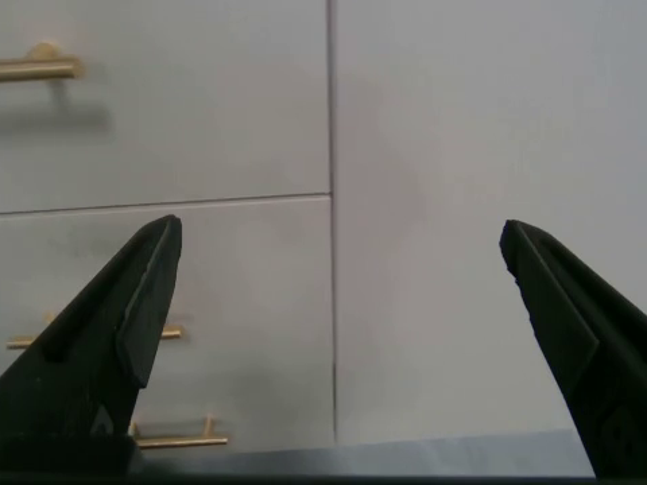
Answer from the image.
Input: Which one is more in the foreground, the point at x=274, y=369 or the point at x=219, y=298?
Output: Pretty sure it's the point at x=219, y=298.
Input: Depth reading at the point at x=167, y=431?
Output: It's roughly 0.610 m from the lens.
Input: What's the range from the camera to the point at x=121, y=201?
Output: It's roughly 0.318 m from the lens.
Input: Does the point at x=556, y=96 appear closer to the camera than the point at x=210, y=284 in this picture? Reply YES or NO.
Output: YES
Input: At what distance from the camera does the point at x=425, y=399 appear?
Output: Looks like 0.618 m.
